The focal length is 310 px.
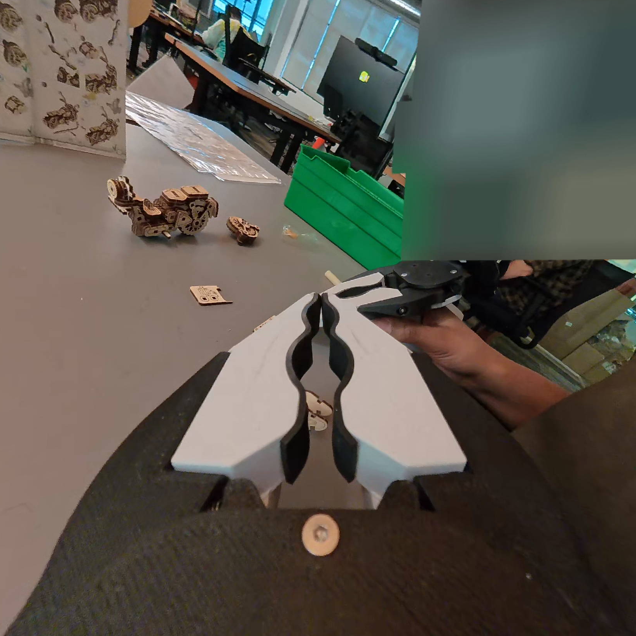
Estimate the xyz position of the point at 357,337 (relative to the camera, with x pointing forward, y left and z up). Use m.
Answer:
(0.101, -0.013, -0.006)

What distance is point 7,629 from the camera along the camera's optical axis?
102 mm

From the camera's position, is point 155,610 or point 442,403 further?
point 442,403

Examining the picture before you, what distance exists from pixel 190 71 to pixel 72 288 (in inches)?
140.72

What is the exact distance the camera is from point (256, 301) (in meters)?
0.306

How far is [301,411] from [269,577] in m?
0.034

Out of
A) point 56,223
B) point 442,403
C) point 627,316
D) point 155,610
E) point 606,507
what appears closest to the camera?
point 155,610

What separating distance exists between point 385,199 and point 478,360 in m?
0.486

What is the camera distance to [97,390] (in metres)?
0.173

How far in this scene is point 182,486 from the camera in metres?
0.061

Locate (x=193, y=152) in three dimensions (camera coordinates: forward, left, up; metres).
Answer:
(0.535, 0.209, 0.278)

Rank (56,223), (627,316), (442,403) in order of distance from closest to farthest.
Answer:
(442,403) → (56,223) → (627,316)

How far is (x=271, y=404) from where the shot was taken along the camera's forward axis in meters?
0.078

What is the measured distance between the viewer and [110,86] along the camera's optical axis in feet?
1.164

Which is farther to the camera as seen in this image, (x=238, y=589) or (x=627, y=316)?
(x=627, y=316)

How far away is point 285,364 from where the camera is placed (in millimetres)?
90

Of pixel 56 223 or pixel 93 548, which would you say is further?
pixel 56 223

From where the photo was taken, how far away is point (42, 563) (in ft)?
0.384

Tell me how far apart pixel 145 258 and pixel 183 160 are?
0.296 meters

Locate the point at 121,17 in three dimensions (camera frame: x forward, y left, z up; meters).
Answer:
(0.336, 0.205, 0.315)

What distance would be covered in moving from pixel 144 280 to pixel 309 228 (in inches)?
13.47

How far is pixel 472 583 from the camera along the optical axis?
4.4 cm

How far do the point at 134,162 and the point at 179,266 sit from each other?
8.49 inches
